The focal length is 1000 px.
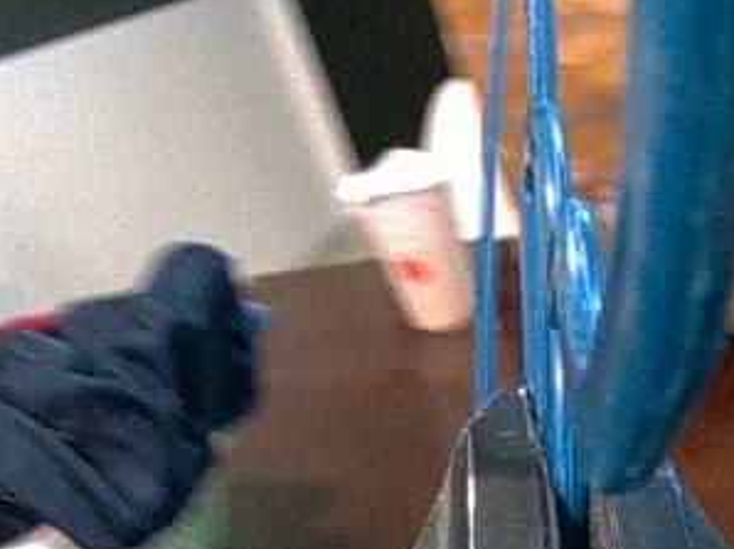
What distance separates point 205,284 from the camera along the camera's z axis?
49.8cm

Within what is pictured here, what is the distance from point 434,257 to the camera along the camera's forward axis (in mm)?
750

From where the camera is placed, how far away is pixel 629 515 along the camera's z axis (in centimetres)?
7.7

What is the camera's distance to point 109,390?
0.433 meters

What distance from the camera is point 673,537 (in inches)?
3.00

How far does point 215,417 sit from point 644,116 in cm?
45.5

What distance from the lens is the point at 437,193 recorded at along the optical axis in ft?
2.423

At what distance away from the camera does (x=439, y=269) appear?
0.755 metres

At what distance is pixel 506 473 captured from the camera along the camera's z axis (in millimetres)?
83

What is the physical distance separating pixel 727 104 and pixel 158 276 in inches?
18.06

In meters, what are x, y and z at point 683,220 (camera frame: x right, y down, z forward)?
(0.019, -0.003, 0.057)

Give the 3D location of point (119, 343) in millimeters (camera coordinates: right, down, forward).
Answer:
(-108, 30, 451)

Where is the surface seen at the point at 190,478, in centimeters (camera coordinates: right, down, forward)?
(-7.8, 9.2, 45.6)

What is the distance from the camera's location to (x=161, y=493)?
0.432 meters

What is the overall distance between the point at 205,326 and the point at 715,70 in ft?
1.479
